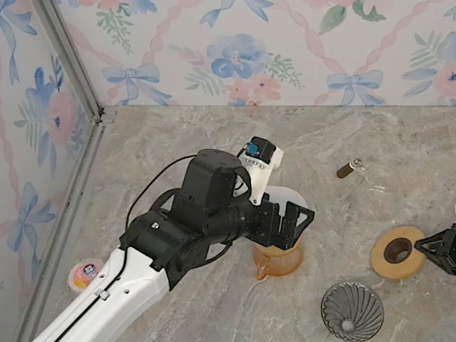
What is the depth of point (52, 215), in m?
1.066
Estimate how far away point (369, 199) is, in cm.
106.0
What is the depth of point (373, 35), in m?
1.098
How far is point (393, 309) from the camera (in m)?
0.897
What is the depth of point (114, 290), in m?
0.478
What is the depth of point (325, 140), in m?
1.169
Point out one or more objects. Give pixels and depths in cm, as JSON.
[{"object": "grey ribbed glass dripper", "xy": [352, 311], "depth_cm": 85.8}, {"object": "clear glass carafe wooden handle", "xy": [346, 167], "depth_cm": 101.1}]
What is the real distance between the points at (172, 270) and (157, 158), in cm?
65.3
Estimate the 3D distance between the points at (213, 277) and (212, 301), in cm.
4.9
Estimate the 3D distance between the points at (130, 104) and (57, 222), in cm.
35.6
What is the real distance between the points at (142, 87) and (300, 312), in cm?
70.5
